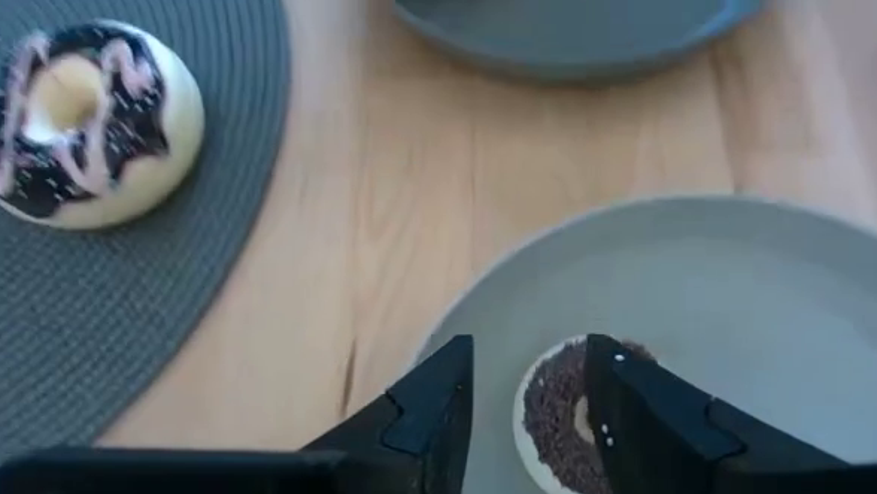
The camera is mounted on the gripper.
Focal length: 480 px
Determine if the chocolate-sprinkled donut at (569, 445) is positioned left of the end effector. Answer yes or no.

No

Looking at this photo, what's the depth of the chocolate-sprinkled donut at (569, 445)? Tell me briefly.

The range from the camera to the chocolate-sprinkled donut at (569, 445) is 5 inches.

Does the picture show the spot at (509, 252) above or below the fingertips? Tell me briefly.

In the picture, the spot at (509, 252) is above the fingertips.

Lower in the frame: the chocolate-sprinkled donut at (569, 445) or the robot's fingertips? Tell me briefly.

In the frame, the chocolate-sprinkled donut at (569, 445) appears lower than the robot's fingertips.

